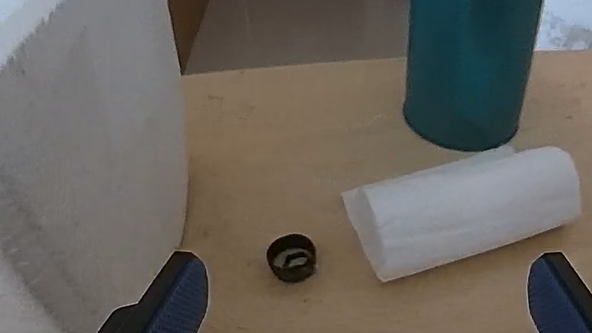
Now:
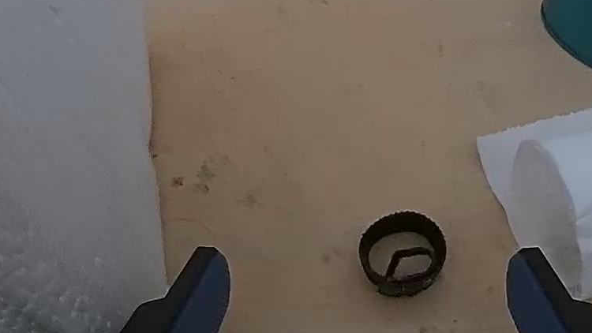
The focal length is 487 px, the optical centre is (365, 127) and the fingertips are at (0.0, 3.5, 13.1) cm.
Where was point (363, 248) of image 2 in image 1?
[269, 256]
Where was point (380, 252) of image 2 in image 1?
[279, 257]
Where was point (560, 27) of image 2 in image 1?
[413, 118]
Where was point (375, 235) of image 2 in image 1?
[276, 249]
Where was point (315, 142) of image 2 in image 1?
[242, 199]
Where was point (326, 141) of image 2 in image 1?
[249, 198]
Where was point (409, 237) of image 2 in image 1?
[296, 249]
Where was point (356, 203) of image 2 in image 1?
[263, 231]
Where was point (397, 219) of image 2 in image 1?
[288, 239]
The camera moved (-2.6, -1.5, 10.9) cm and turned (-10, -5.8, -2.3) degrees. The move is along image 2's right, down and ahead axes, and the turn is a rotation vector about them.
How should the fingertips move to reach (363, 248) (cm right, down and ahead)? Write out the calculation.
Match in image 1: (269, 256)
Lens distortion: small
Without the rotation = (269, 256) rotated by (10, 5.8, 2.3) degrees = (318, 164)
Disparity in y = 164 - 248 = -84 px
Pixels from centre = 164 - 127 = 37 px
Depth = (focal length * move down - pixels from centre * move ahead) / disparity = (487 * (-1.5) - 37 * 10.9) / (-84) = (-730.5 - 403.3) / (-84) = -1133.8 / (-84) = 13.5 cm
Right of the camera = (x - centre x) * depth / focal length = (363 - 365) * 13.5 / 487 = -0.1 cm
Down from the camera = (y - centre y) * depth / focal length = (248 - 127) * 13.5 / 487 = 3.4 cm
From the fingertips = (right, down, depth) - fingertips = (-0.1, 3.4, 13.5) - (0.0, 3.5, 13.1) = (-0.1, -0.1, 0.4) cm
Between the fingers? yes
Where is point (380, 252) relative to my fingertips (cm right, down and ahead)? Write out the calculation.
Match in image 1: (279, 257)
Lens distortion: small
Without the rotation = (279, 257) rotated by (10, 5.8, 2.3) degrees = (328, 166)
Disparity in y = 166 - 252 = -86 px
Pixels from centre = 166 - 127 = 39 px
Depth = (focal length * move down - pixels from centre * move ahead) / disparity = (487 * (-1.5) - 39 * 10.9) / (-86) = (-730.5 - 425.1) / (-86) = -1155.6 / (-86) = 13.4 cm
Right of the camera = (x - centre x) * depth / focal length = (380 - 365) * 13.4 / 487 = 0.4 cm
Down from the camera = (y - centre y) * depth / focal length = (252 - 127) * 13.4 / 487 = 3.4 cm
From the fingertips = (right, down, depth) - fingertips = (0.4, 3.4, 13.4) - (0.0, 3.5, 13.1) = (0.4, -0.1, 0.3) cm
Between the fingers? yes
